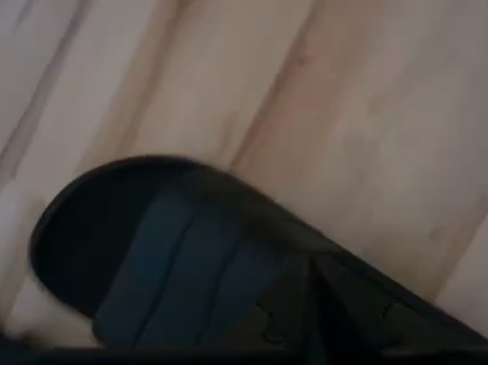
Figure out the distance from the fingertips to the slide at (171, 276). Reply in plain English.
The gap from the gripper tips to the slide at (171, 276) is around 8.6 centimetres.
